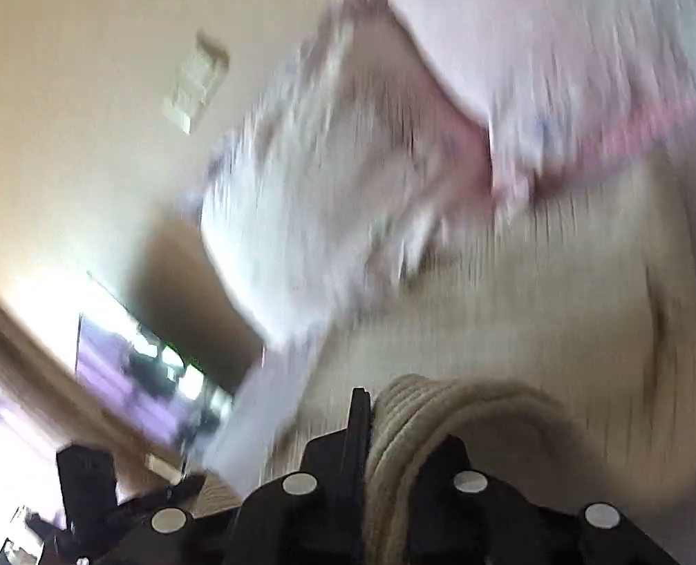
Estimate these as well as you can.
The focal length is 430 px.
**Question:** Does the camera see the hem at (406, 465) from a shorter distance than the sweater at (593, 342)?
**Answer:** yes

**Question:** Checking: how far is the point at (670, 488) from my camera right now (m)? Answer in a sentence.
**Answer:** I'd say 0.122m.

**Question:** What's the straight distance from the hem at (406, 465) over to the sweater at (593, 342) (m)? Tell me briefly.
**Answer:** About 0.185m, straight-line.

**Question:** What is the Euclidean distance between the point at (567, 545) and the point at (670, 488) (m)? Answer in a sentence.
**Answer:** That's roughly 0.124m.

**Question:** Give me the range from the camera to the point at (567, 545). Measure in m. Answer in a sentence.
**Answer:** Its depth is about 0.056m.

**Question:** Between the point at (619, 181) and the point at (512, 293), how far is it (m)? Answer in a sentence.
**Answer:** It comes to 0.141m.

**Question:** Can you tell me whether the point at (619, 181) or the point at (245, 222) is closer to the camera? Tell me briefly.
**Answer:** The point at (619, 181), it seems.

